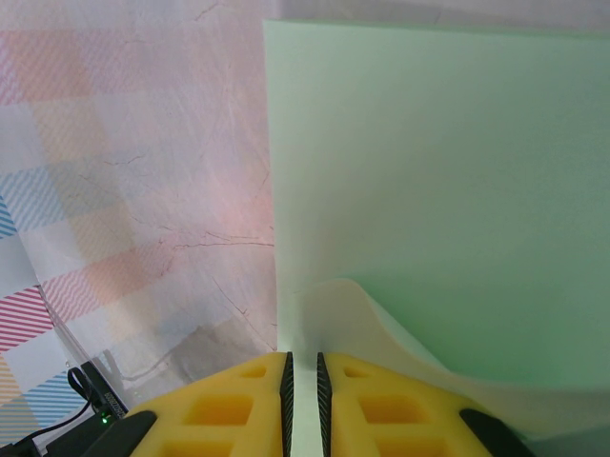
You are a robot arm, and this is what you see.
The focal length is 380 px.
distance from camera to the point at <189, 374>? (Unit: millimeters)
about 178 mm
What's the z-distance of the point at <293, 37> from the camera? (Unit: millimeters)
about 65 mm
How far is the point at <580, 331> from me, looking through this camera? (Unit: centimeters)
about 4.9 cm
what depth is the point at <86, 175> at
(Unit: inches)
about 7.1 in
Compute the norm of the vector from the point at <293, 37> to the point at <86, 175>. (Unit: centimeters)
about 15.5 cm
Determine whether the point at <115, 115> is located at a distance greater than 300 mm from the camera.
nope
